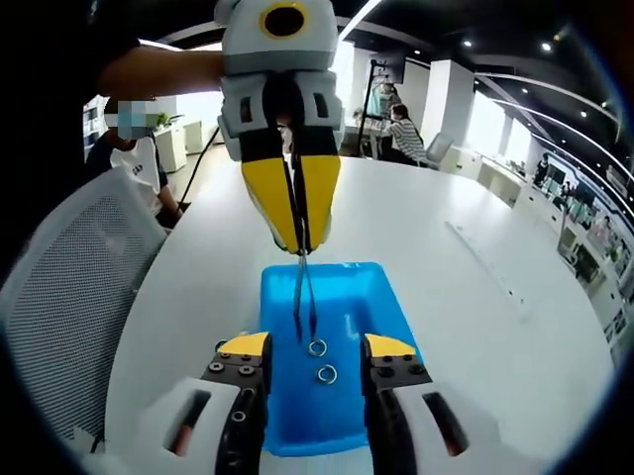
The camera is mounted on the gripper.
distance camera the spot at pixel (424, 264)
[centimeters] Reply in plain English.
Roughly 30.0 cm from the viewpoint.
Give me the depth of the spot at pixel (452, 242). [centimeters] Reply in plain English.
About 35.8 cm from the camera.
How far away from the viewer does the spot at pixel (466, 291) sit in centimeters? Reply in plain English.
The depth is 25.7 cm.
i need the depth for the spot at pixel (480, 263)
[centimeters] Reply in plain English.
The camera is 31.3 cm from the spot at pixel (480, 263).
Need depth of the spot at pixel (172, 326) from the camera. [centimeters] Reply in plain English.
The camera is 17.7 cm from the spot at pixel (172, 326).
which of the spot at pixel (441, 129) and the spot at pixel (435, 255) does the camera see from farther away
Reply in plain English.
Looks like the spot at pixel (441, 129).
